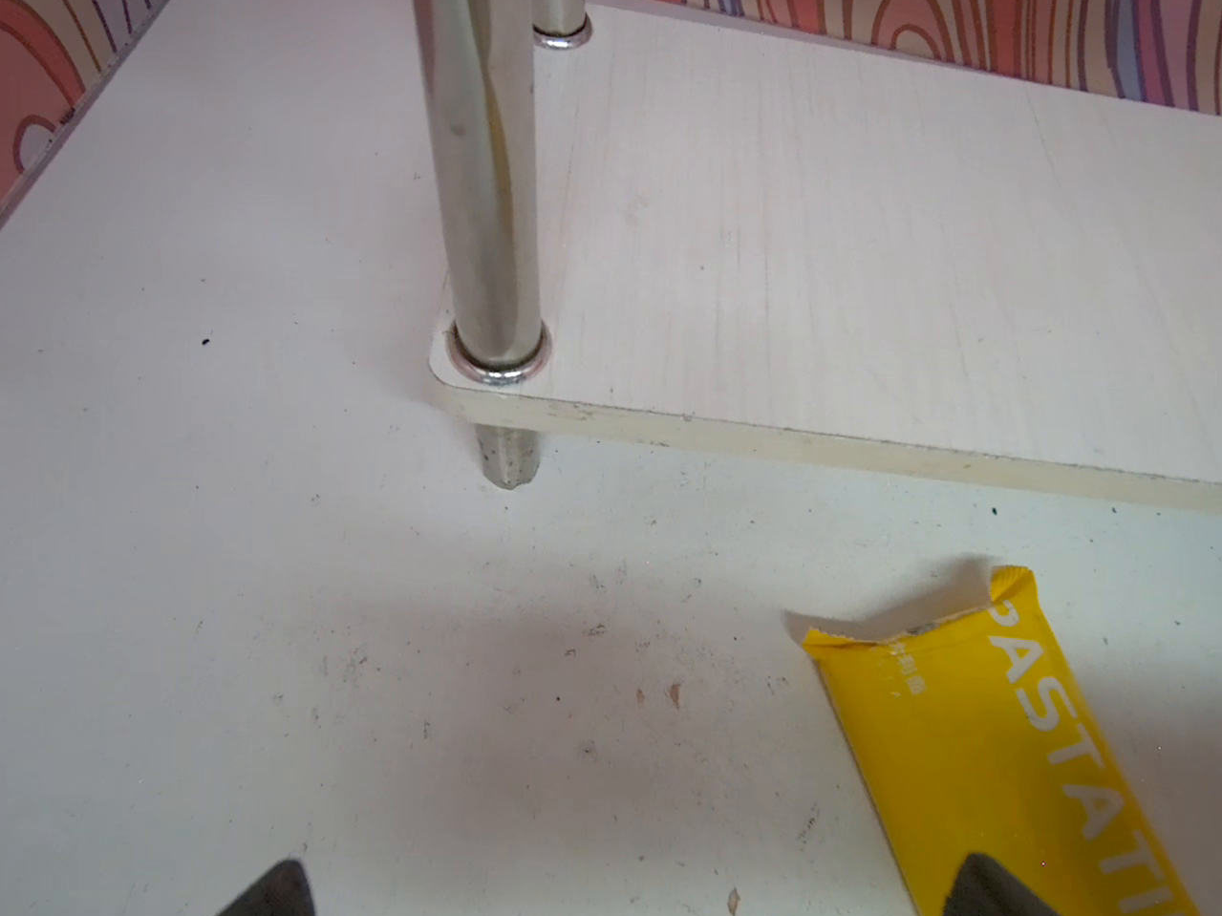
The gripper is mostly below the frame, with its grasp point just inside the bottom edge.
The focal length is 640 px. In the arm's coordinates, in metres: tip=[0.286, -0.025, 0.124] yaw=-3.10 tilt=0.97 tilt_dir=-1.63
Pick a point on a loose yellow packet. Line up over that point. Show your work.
Loose yellow packet: at (1021, 767)
Where the gripper would land: (569, 909)
Gap right in the image ≈ 0.138 m
Gap up in the image ≈ 0.034 m
Image right, in the arm's axes = (cos(yaw), sin(yaw)) = (cos(-3.10), sin(-3.10)) = (-0.999, -0.042)
Image up, in the arm's axes = (-sin(yaw), cos(yaw)) = (0.042, -0.999)
Move = gap right × image right + gap up × image up = 0.138 × (-0.999, -0.042) + 0.034 × (0.042, -0.999) = (-0.136, -0.040) m
New position = tip + move = (0.286, -0.025) + (-0.136, -0.040) = (0.150, -0.065) m
Distance to move = √((-0.136)² + (-0.040)²) = 0.142 m
Lined up to begin with (within 0.02 m)? 0.142 ≥ 0.02, so no
